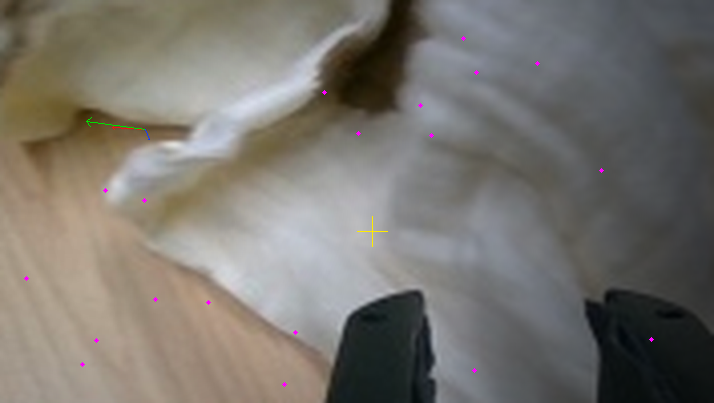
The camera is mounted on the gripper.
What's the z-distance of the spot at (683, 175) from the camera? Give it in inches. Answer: 5.6 inches.
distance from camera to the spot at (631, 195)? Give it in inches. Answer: 5.6 inches.
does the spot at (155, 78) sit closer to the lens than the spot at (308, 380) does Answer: No.
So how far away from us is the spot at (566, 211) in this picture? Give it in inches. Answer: 5.8 inches.
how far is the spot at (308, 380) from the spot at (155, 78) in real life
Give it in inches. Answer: 3.1 inches.
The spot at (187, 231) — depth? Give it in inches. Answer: 7.1 inches.
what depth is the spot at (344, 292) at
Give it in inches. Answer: 6.5 inches.
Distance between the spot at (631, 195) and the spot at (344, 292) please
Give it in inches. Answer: 2.2 inches.
